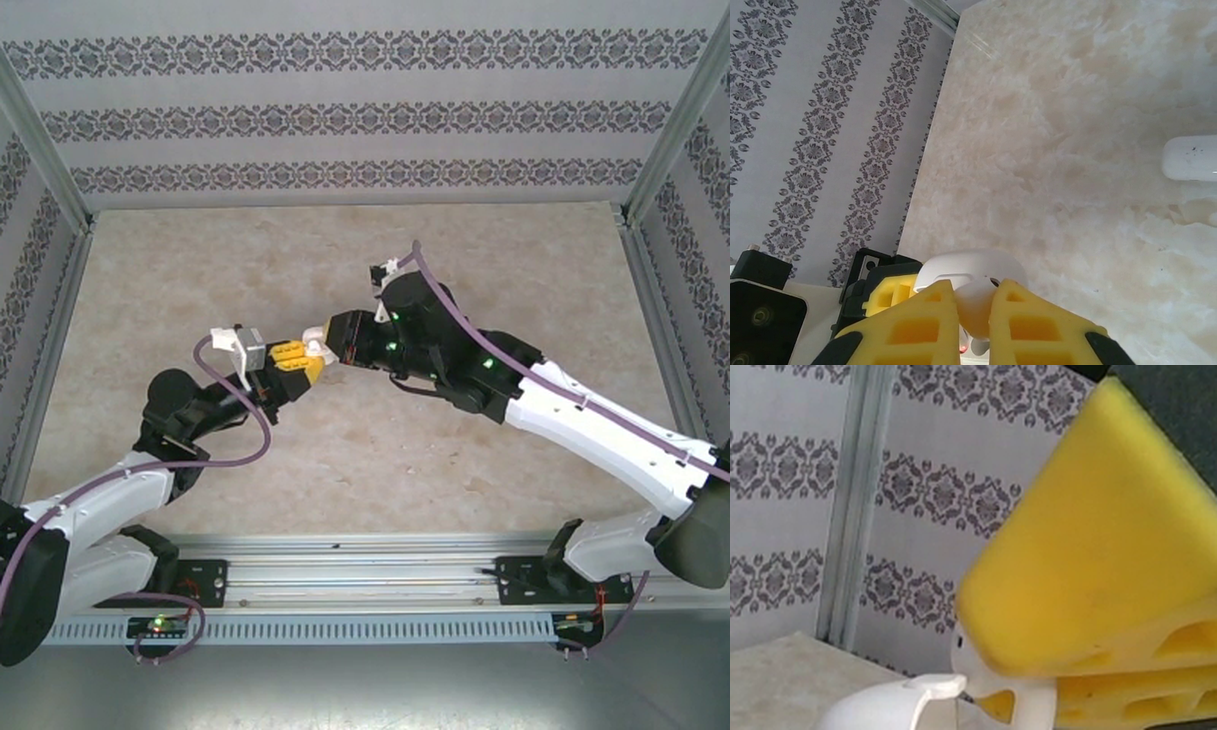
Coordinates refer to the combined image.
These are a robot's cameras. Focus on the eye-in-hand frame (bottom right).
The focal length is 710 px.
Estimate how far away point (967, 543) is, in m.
0.846
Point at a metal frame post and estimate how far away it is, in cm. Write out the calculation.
Pixel: (867, 432)
Opposite edges: (842, 428), (885, 434)
Apparent span = √((885 - 842)² + (434 - 428)²) = 43 px
True span ≈ 5.2 cm
Depth = focal length · true span / apparent span = 710 · 5.2 / 43 = 85.9 cm
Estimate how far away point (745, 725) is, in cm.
63.9
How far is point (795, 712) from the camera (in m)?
0.683
